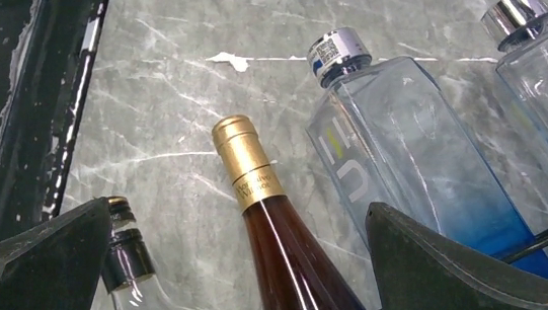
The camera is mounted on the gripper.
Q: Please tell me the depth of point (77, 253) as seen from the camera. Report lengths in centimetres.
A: 12.0
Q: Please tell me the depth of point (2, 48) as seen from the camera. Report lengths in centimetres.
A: 38.1
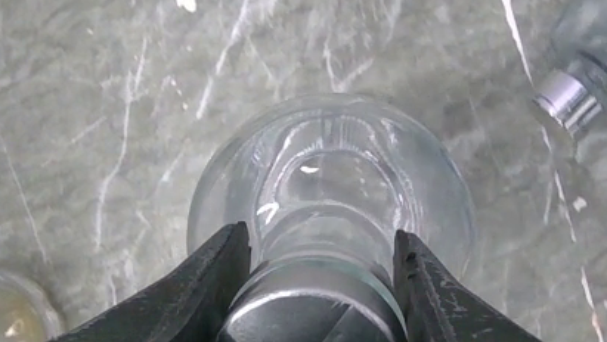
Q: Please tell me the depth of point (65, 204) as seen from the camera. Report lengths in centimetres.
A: 40.4
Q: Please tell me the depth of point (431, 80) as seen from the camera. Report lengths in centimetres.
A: 36.7
